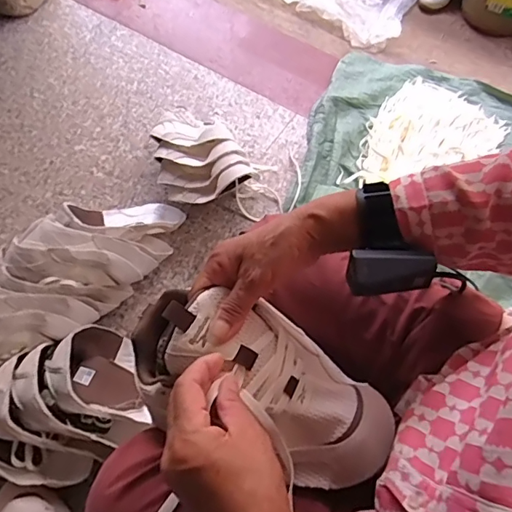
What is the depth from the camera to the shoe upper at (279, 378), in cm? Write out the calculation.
Edges: (134, 332), (391, 447)
True size across the line of sight ~ 24.6 cm
Apparent size = sqrt((391 - 134)**2 + (447 - 332)**2) = 282 px
Focal length ~ 470 px
Depth = focal length * true size / apparent size = 470 * 24.6 / 282 = 41.0 cm
